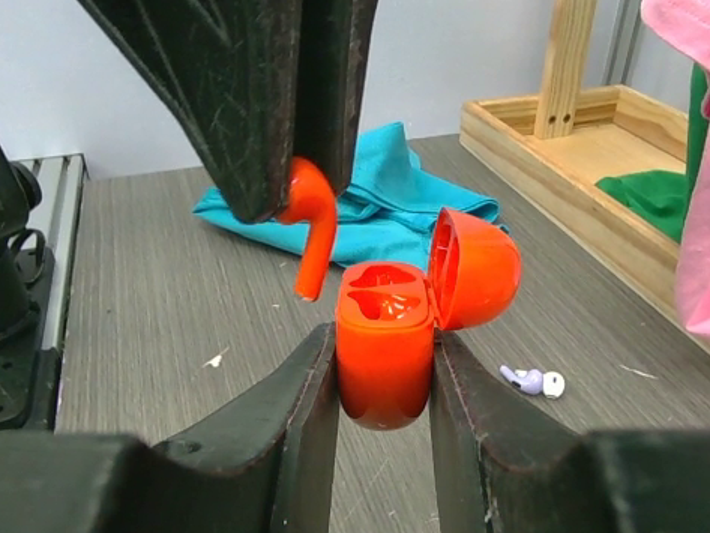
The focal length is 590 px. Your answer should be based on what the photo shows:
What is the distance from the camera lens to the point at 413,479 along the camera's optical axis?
1.086ft

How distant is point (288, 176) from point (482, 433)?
70mm

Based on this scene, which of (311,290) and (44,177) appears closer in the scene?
(311,290)

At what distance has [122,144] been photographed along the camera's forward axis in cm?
69.2

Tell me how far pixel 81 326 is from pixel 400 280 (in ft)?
1.247

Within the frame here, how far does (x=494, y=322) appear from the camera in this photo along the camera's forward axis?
44.2 cm

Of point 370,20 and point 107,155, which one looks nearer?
point 370,20

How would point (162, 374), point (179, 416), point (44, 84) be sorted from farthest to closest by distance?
1. point (44, 84)
2. point (162, 374)
3. point (179, 416)

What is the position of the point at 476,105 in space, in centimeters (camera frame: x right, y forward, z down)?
(14.2, 67.7, -18.7)

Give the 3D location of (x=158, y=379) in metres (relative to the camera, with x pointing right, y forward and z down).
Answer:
(-0.130, 0.401, 0.075)

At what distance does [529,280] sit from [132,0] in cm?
41.2

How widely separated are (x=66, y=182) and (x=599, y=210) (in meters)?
0.530

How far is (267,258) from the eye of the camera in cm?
51.6

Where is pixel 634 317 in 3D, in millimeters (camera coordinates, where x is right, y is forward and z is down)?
(216, 442, 39)

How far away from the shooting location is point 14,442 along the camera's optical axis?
3.5 centimetres

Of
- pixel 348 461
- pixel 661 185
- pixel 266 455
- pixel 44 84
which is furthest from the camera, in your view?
pixel 44 84

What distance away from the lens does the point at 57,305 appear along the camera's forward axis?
0.461 meters

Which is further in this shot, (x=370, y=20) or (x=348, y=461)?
(x=348, y=461)

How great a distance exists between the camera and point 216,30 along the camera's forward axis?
4.53 inches

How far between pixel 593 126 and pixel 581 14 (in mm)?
161

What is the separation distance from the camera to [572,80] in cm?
68.0

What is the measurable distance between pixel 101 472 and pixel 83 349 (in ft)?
1.411

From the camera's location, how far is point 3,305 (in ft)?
1.342
